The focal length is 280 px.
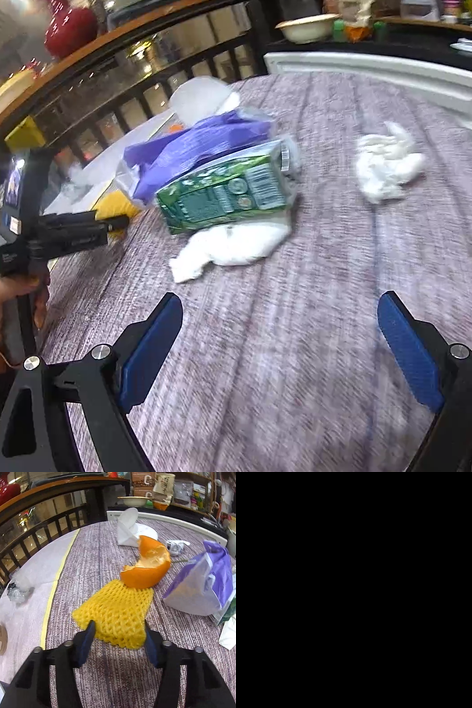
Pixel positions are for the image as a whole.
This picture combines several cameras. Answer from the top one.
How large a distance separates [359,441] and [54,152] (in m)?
1.534

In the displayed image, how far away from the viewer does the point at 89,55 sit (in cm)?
57.8

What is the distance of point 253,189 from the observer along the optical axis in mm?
193

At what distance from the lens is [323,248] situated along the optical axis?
19.8cm

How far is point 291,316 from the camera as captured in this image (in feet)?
0.566

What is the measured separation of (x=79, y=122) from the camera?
1.139 meters

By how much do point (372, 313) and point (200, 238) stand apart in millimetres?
148

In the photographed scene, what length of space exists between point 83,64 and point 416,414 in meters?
0.975

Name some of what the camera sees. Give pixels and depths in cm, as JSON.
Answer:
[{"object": "crumpled white tissue", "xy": [232, 247], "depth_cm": 21.5}, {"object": "purple striped table", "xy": [325, 291], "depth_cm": 17.4}, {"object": "green carton", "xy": [227, 193], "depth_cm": 20.2}]

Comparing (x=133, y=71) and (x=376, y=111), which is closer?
(x=376, y=111)

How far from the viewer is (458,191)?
17.6 centimetres

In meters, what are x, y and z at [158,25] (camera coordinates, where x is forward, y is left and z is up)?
(0.677, 0.287, 0.668)

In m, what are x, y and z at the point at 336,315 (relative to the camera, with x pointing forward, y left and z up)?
(0.160, -0.062, -0.051)

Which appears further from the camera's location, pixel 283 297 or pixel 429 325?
pixel 283 297

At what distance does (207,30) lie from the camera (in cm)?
119.9

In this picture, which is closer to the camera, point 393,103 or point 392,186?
point 392,186

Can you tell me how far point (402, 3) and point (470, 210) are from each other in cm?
74.7

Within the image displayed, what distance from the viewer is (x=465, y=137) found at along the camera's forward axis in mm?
210
